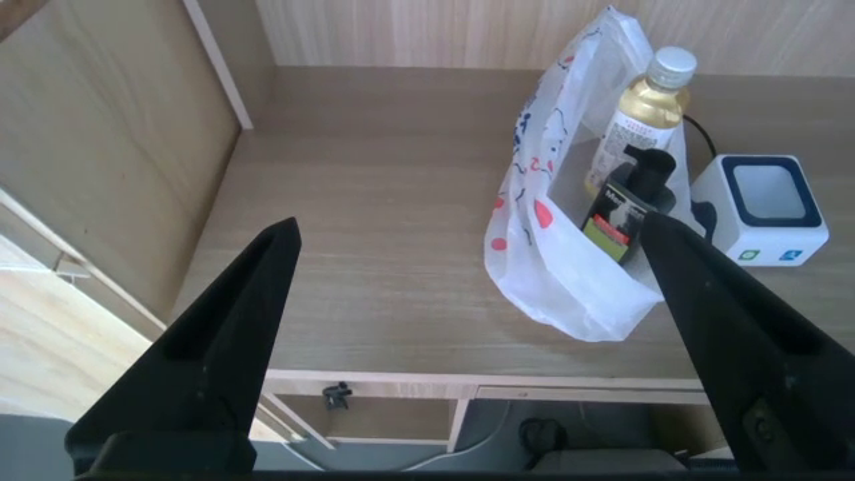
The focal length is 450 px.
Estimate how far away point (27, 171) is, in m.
0.311
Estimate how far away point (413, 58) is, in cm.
64.1
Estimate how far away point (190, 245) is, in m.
0.502
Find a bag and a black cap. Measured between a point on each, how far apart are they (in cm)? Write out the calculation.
Bag: pixel (589, 295), depth: about 38.0 cm
Black cap: pixel (655, 167), depth: about 37.6 cm
Offset in the image plane: about 12.1 cm
Depth offset = 38.0 - 37.6 = 0.4 cm
Straight-line distance = sqrt(offset in the image plane^2 + depth offset^2) = sqrt(12.1^2 + 0.4^2) = 12.1 cm
